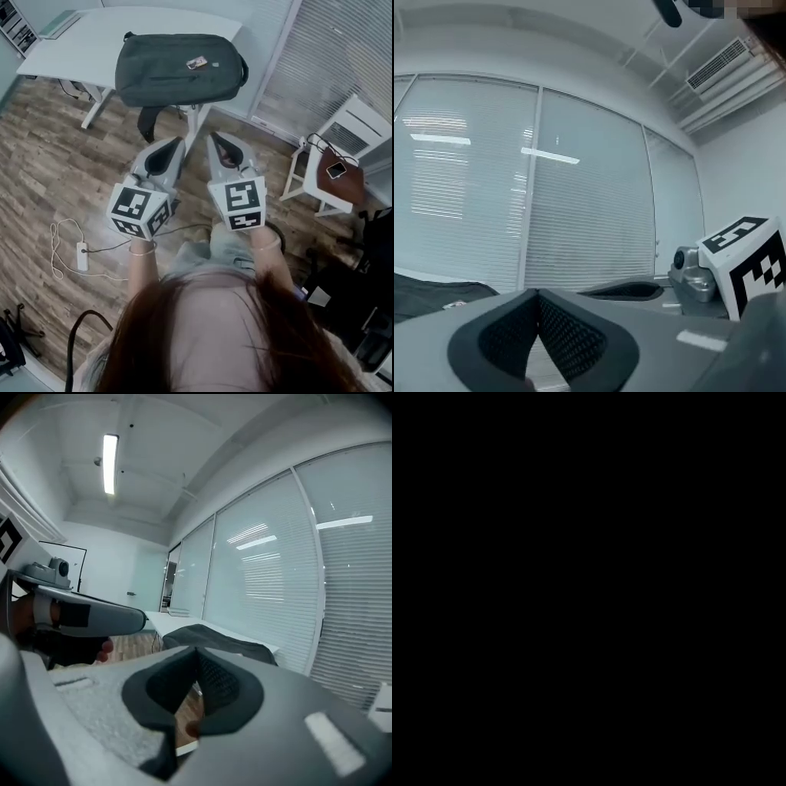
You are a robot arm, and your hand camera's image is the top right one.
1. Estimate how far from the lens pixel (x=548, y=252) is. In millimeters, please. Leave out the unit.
892
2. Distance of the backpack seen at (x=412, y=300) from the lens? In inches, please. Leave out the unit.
6.8
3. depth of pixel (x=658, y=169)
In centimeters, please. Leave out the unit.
169.8
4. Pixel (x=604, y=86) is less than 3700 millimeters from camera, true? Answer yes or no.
yes
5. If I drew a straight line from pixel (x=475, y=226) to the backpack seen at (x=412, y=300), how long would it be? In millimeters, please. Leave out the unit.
579
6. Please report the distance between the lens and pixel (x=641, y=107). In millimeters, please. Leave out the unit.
1921
